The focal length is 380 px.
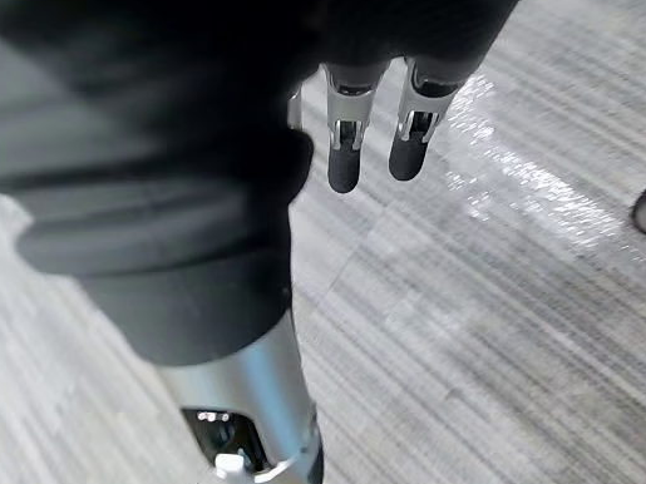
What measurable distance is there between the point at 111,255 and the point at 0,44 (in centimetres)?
2.7

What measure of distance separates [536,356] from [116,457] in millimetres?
999

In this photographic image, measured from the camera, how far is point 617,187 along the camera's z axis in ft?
1.643

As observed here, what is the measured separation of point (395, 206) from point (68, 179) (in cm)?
59.1

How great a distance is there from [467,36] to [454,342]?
1.843ft

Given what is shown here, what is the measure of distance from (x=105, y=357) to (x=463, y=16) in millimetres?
1091

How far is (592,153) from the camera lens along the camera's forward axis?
514 mm

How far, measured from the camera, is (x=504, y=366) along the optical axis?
1.769 feet

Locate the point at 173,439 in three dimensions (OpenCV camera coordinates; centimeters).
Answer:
(-33.1, 43.8, 83.3)

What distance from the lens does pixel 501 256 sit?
1.805 feet

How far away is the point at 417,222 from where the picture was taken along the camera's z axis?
0.602 metres

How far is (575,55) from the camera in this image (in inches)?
20.78

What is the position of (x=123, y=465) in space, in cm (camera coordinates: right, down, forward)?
(-49.8, 56.0, 93.5)

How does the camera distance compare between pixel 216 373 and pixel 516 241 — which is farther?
pixel 516 241

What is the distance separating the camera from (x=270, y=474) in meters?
0.079

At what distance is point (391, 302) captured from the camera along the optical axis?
612 millimetres

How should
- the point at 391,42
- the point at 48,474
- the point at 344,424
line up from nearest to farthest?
the point at 391,42, the point at 344,424, the point at 48,474

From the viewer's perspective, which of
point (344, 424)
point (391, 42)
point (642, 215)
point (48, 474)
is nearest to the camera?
point (391, 42)

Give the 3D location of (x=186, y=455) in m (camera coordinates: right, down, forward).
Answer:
(-0.298, 0.466, 0.818)

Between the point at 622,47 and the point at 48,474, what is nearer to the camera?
the point at 622,47

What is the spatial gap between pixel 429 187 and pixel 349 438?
0.431 m

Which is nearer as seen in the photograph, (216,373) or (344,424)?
(216,373)

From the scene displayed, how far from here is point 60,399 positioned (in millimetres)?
1062
